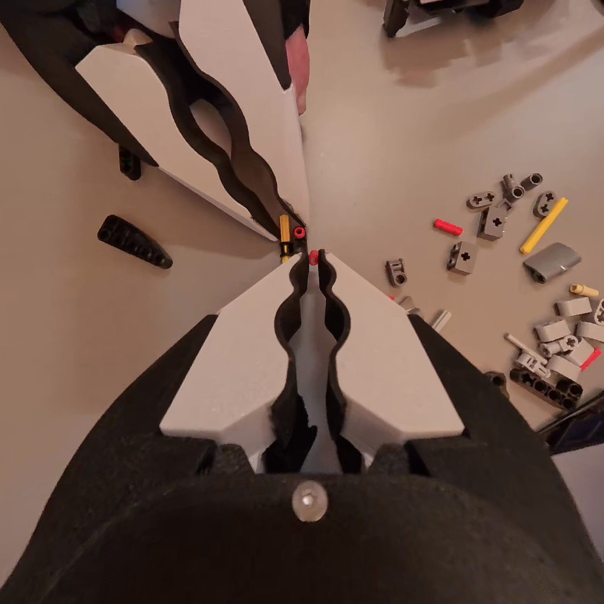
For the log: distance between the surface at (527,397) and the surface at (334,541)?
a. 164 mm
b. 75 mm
a

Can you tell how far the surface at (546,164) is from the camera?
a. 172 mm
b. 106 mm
a

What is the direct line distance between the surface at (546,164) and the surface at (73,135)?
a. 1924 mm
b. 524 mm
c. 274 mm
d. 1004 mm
c

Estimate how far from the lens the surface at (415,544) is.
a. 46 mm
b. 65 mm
a

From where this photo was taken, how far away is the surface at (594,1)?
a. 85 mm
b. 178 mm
b

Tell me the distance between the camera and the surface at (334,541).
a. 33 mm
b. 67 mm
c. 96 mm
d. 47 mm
d

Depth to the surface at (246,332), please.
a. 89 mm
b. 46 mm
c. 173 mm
a

